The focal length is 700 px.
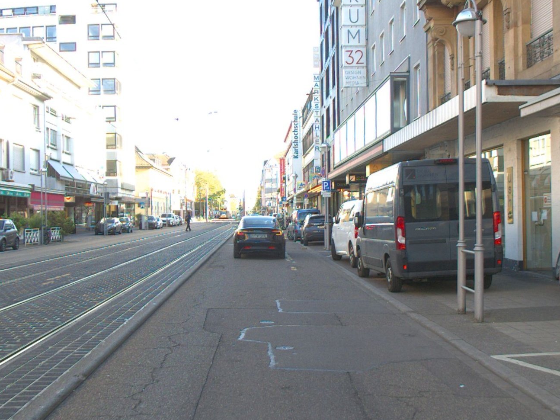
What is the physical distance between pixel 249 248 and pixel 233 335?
1481cm

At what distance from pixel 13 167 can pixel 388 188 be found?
128 feet

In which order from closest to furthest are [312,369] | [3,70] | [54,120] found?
[312,369], [3,70], [54,120]

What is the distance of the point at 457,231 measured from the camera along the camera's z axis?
13144 mm

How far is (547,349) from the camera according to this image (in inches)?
305

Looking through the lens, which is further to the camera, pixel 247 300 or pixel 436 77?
pixel 436 77

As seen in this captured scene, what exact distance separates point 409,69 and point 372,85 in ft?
30.4

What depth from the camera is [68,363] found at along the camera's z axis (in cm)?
663

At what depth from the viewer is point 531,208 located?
1738cm

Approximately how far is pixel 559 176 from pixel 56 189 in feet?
142

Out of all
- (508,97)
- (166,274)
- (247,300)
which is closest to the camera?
(247,300)

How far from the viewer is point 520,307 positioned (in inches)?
427

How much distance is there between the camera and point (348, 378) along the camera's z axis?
262 inches

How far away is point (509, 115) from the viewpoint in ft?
56.6

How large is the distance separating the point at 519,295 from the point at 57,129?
176 ft

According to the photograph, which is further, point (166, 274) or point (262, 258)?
point (262, 258)

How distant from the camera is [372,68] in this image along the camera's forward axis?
125 feet

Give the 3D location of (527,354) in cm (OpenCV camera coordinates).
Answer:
(268, 149, 760)

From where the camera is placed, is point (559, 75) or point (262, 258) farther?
point (262, 258)

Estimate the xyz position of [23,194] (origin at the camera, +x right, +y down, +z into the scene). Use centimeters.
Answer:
(-1642, -96, 4444)

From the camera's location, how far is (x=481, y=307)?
9.91 m

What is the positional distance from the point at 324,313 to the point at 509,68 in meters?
9.99

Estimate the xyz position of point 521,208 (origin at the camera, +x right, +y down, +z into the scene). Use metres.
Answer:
(5.97, -0.03, 17.35)
